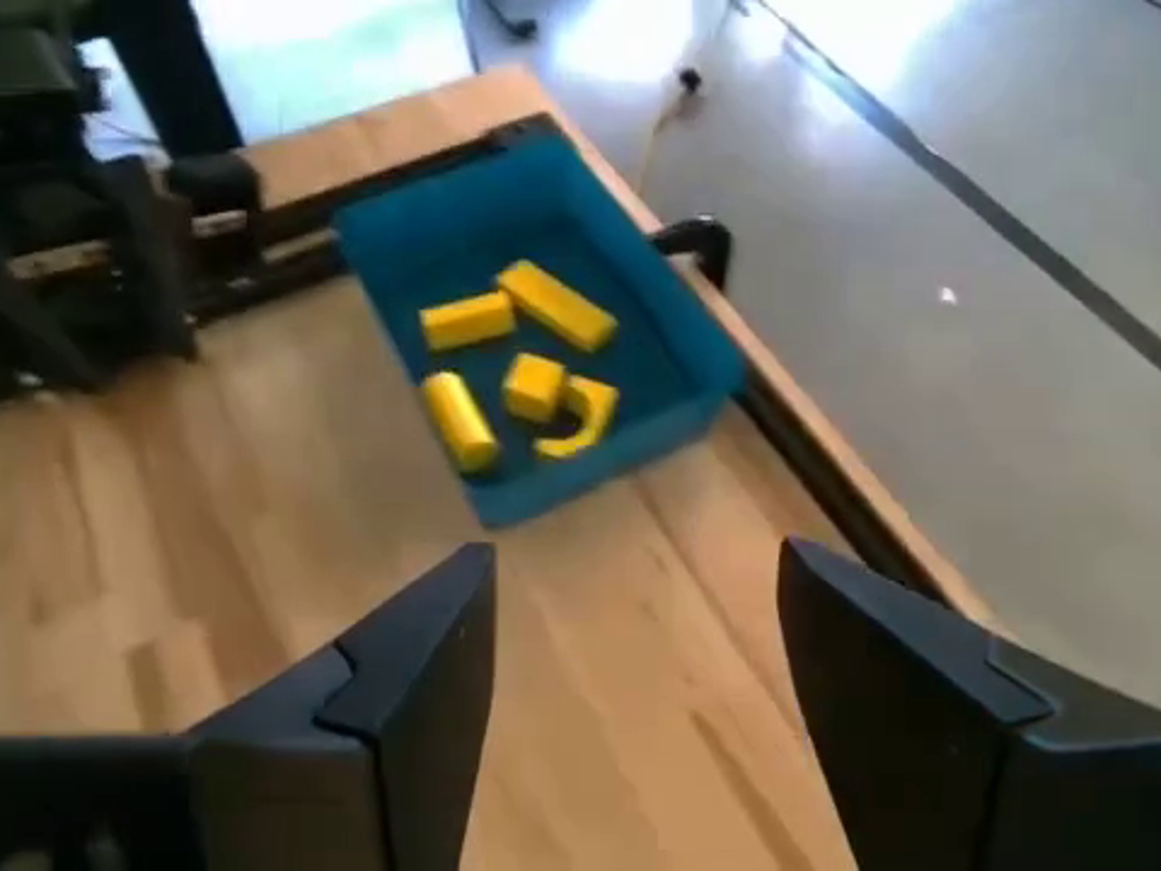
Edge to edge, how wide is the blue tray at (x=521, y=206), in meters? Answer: ~0.191 m
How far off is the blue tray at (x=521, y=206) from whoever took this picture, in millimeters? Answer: ~618 mm
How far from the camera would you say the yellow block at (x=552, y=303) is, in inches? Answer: ~22.2 in
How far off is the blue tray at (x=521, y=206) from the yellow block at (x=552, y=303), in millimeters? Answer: ~105 mm
